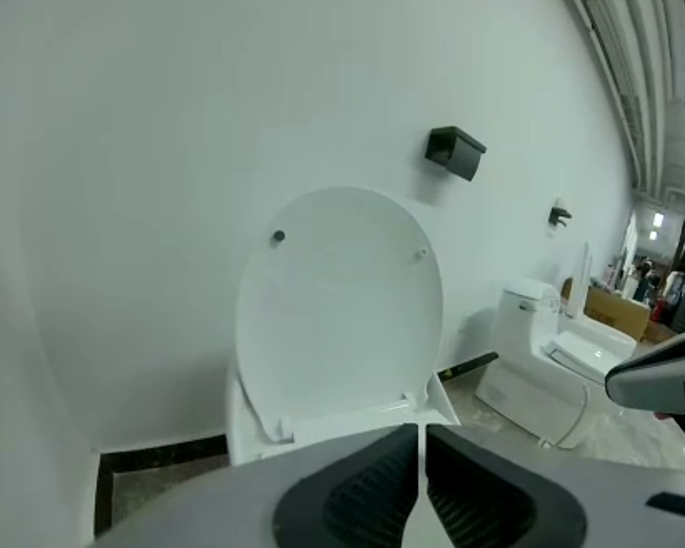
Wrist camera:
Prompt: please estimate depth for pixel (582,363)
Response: Maybe 0.610 m.

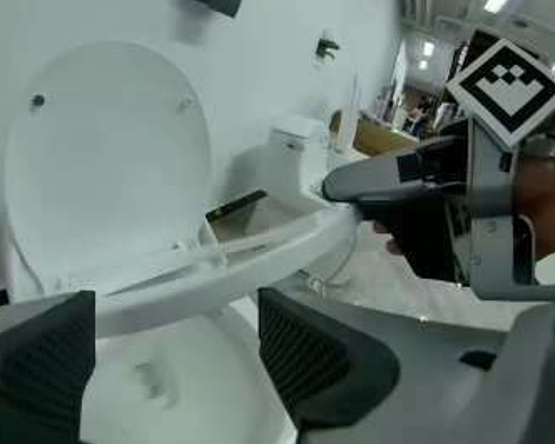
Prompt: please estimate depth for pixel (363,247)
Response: Maybe 1.160 m.

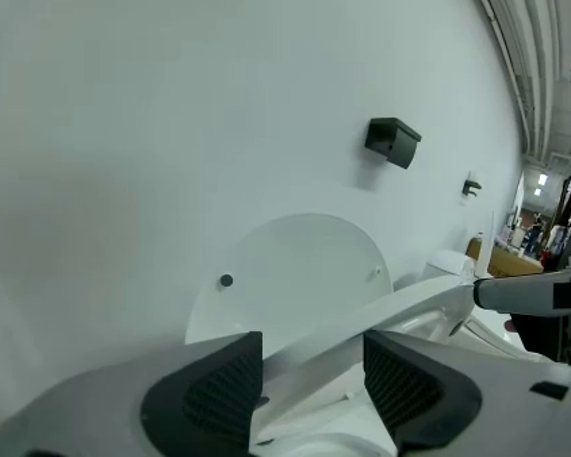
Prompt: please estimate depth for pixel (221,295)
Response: Maybe 0.244 m.

